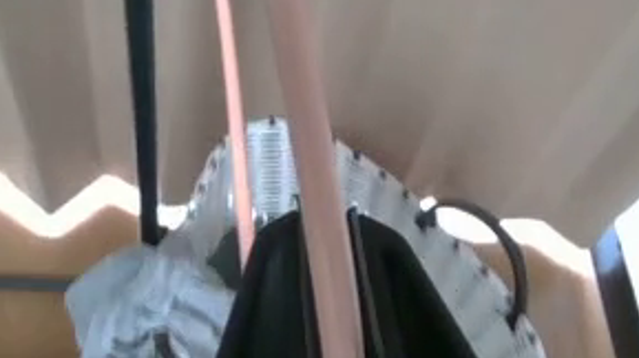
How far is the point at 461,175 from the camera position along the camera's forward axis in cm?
123.7

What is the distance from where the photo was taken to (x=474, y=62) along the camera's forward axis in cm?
101.7

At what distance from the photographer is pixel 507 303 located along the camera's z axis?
0.689 m

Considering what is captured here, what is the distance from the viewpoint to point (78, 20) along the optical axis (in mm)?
861

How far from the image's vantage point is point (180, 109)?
1022 millimetres

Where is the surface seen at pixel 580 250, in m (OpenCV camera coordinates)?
(0.461, 0.130, 1.305)

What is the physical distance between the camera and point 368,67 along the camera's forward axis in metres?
0.997

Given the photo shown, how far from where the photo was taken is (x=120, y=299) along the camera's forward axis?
55.0cm

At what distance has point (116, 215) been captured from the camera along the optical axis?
1.122 m

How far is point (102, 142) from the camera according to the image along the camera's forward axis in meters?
1.071

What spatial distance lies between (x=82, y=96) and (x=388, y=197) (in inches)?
18.12

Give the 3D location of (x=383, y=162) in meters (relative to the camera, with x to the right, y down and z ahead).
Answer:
(0.100, -0.025, 1.181)

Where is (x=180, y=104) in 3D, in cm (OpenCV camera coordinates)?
(-19.6, -10.2, 101.2)
